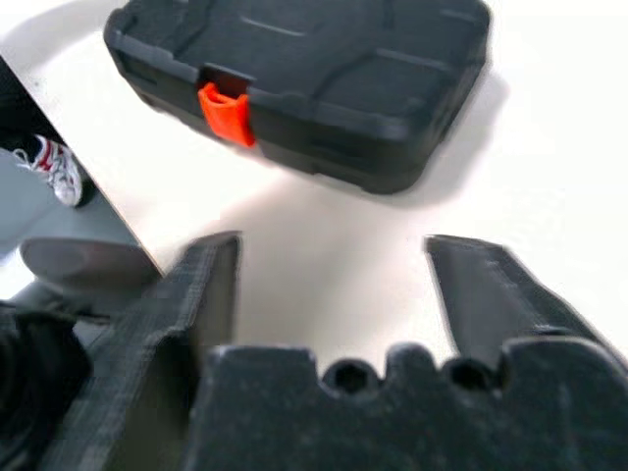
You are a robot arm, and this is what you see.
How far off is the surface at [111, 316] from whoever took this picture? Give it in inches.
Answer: approx. 17.8 in
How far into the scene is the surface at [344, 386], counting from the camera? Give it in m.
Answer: approx. 0.063 m
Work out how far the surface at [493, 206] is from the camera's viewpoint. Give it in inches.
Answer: approx. 8.6 in
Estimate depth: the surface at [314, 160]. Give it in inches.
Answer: approx. 8.9 in
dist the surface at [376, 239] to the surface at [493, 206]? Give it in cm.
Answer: approx. 6.8 cm
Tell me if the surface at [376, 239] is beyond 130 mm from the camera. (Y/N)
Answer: Y
